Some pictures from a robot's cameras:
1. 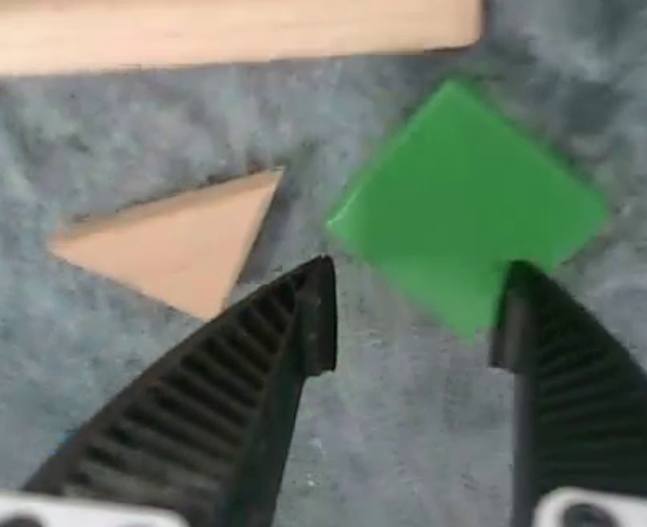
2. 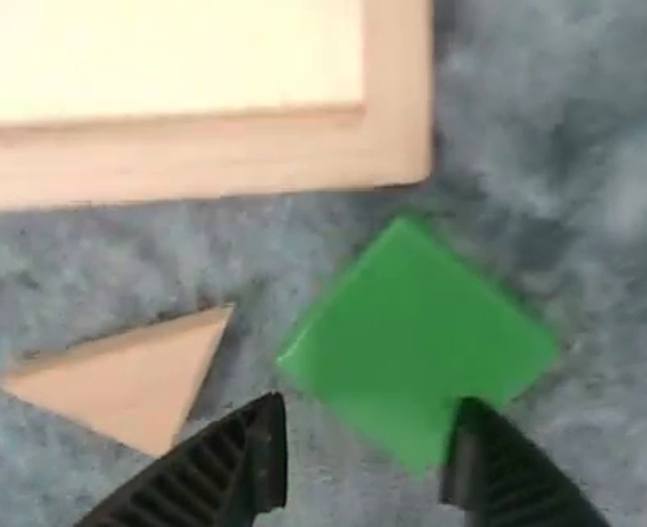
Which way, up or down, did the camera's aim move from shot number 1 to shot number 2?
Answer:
Up.
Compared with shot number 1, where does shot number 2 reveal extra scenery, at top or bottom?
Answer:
Top.
